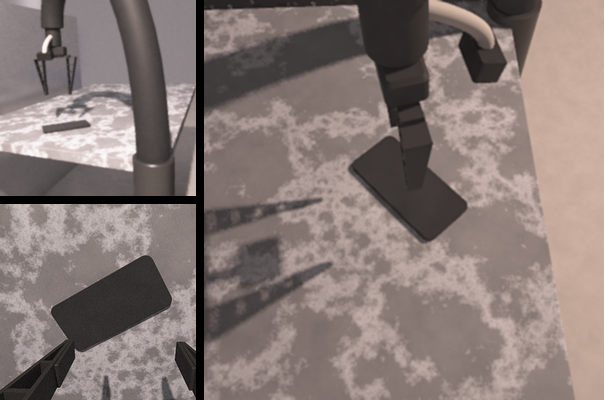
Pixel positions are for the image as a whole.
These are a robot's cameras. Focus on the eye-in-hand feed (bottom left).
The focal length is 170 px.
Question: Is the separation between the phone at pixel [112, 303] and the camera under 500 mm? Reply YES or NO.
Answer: YES.

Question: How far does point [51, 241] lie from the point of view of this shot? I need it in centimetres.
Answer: 23.4 cm.

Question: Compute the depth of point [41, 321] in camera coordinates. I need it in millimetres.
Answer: 263 mm.

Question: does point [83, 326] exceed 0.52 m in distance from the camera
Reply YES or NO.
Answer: NO.

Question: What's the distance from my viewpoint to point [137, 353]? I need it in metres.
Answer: 0.251 m.

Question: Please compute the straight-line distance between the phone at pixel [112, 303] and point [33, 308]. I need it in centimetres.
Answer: 11.7 cm.

